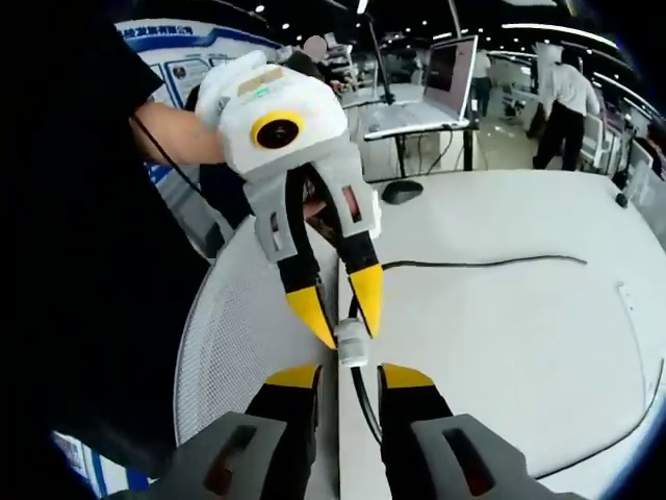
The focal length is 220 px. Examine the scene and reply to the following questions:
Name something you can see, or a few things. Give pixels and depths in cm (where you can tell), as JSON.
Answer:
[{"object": "gland", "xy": [352, 340], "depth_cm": 13.4}, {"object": "cable", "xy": [363, 401]}]

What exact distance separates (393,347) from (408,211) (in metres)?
0.285

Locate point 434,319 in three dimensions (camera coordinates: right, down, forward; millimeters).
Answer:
(129, 84, 282)

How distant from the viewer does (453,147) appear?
5.313ft

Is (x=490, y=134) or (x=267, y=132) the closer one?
(x=267, y=132)

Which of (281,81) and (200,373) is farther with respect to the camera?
(200,373)

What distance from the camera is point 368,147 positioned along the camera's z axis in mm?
1646

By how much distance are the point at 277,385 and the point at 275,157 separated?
4.72 inches

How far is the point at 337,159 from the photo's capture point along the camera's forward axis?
138 millimetres

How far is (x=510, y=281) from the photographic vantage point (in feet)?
0.911

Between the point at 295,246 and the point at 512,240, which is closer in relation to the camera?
the point at 295,246

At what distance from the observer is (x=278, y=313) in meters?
0.288

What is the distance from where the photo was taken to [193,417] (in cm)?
12.5

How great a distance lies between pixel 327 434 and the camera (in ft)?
0.713

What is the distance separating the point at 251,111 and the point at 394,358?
0.290 m

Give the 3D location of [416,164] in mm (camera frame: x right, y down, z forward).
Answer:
(710, -902, 1874)

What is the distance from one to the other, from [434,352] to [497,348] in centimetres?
9.2

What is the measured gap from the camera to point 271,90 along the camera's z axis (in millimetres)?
77
